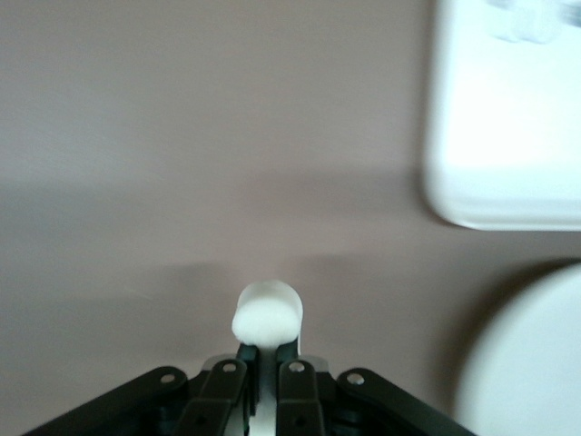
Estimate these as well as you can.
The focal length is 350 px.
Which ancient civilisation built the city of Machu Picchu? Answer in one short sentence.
The Inca civilisation built Machu Picchu.

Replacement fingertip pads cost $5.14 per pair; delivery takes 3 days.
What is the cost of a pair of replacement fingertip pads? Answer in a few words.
$5.14 per pair

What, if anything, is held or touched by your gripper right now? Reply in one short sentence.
The gripper is holding a white object with a rounded end between its black fingers.

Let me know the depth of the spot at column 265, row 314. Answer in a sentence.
The depth is 0.132 m.

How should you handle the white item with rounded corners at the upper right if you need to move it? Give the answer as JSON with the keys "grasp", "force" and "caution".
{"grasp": "by an edge", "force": "gentle", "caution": "keep it level in case something is resting in it"}

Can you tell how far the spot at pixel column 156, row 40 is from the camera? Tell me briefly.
Somewhere near 0.201 m.

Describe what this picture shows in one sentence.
A black robot gripper is seen from above a plain greyish-brown surface, with a white rounded-corner item at the upper right and a white round item at the lower right.

